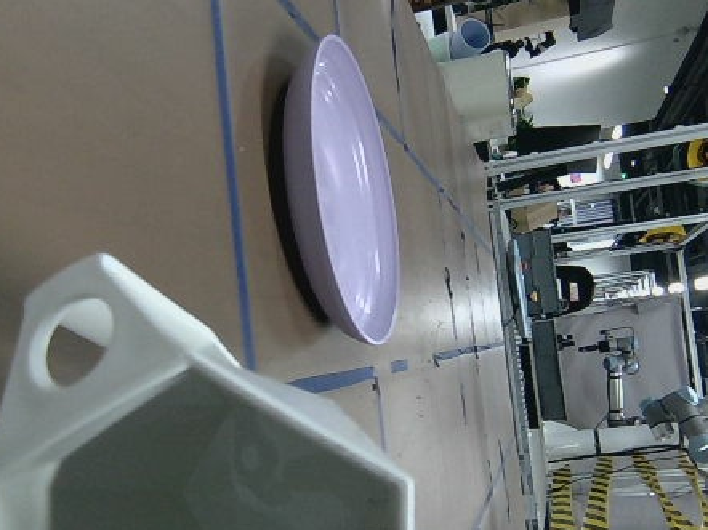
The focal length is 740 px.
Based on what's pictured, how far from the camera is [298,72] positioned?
0.423 meters

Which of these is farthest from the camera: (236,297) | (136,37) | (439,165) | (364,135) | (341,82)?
(439,165)

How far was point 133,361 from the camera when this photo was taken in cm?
14.5

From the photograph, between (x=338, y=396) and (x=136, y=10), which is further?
(x=338, y=396)

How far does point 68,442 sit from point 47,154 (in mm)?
111

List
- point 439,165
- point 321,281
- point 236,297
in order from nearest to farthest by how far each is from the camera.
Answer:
1. point 236,297
2. point 321,281
3. point 439,165

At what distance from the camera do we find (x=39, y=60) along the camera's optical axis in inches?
8.84

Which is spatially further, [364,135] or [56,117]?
[364,135]

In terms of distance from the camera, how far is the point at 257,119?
39.4 cm

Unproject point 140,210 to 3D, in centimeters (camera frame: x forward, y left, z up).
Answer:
(26.9, 7.7, 2.0)

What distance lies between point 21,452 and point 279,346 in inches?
9.56

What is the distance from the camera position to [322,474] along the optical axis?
14.8cm

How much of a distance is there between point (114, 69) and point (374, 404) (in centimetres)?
34.8

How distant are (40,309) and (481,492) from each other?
101.4 cm

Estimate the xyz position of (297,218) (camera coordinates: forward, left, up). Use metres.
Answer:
(0.400, 0.031, 0.025)

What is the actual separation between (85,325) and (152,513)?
0.049 m

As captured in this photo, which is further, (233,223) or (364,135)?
(364,135)

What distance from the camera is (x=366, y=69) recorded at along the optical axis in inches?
26.86

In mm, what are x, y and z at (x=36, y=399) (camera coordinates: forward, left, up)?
(147, 64, -27)

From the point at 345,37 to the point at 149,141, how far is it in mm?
372

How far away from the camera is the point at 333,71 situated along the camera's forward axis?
0.505 metres

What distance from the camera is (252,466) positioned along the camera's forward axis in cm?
15.1

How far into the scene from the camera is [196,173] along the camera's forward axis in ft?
1.040
